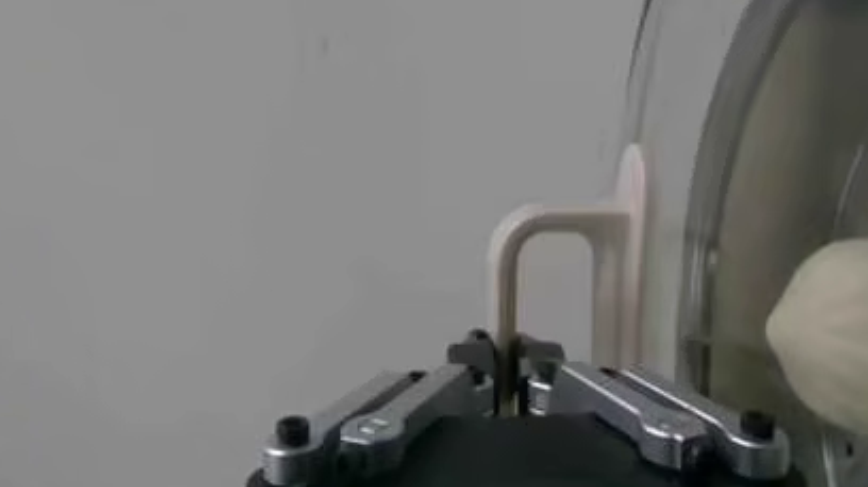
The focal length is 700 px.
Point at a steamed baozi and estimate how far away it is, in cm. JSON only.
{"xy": [854, 324], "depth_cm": 26.2}
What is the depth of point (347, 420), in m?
0.168
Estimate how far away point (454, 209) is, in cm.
53.2
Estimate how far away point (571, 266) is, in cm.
52.6
